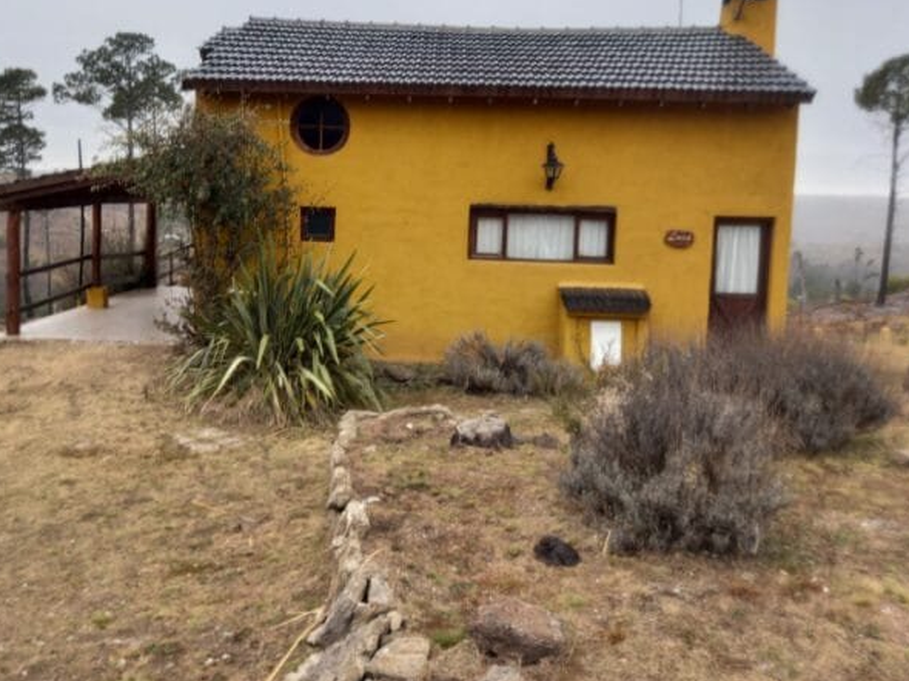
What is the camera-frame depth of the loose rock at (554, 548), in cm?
371.7
